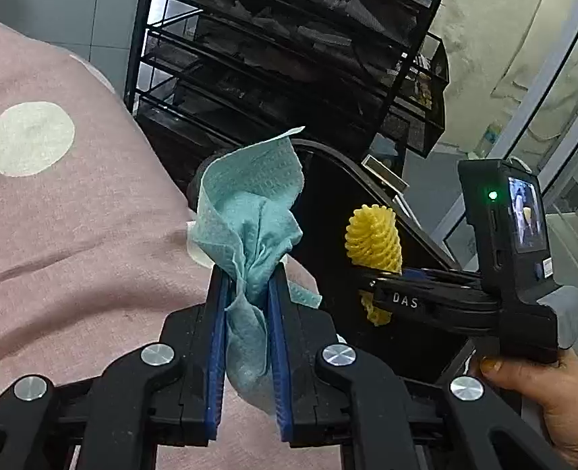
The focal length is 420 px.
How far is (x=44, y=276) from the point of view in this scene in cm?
18.2

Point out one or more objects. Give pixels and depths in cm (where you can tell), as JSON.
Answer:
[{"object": "bin", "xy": [336, 205], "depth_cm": 49.6}, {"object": "yellow net", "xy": [373, 239]}, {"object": "crumpled teal paper towel", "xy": [252, 212], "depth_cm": 11.7}, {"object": "black wire rack", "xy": [289, 43]}]

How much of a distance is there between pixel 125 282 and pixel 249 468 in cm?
10.4

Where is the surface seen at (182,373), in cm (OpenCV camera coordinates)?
(-2.1, 2.8, 7.8)

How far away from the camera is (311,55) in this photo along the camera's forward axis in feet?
2.050

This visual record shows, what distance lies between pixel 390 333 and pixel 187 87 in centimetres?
57.9

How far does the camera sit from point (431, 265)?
0.426 m

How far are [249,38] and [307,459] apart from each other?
2.239ft

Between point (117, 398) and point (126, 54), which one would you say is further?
point (126, 54)

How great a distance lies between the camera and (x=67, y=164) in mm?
242

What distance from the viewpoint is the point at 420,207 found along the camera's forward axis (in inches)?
64.02

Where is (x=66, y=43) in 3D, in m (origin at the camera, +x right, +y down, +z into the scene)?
(-0.723, -0.607, 1.101)

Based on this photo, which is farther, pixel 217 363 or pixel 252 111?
pixel 252 111

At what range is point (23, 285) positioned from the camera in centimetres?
17.9

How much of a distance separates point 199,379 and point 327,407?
25mm

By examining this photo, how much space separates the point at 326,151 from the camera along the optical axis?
0.475 m

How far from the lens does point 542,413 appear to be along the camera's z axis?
199 mm

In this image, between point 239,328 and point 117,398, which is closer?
point 117,398
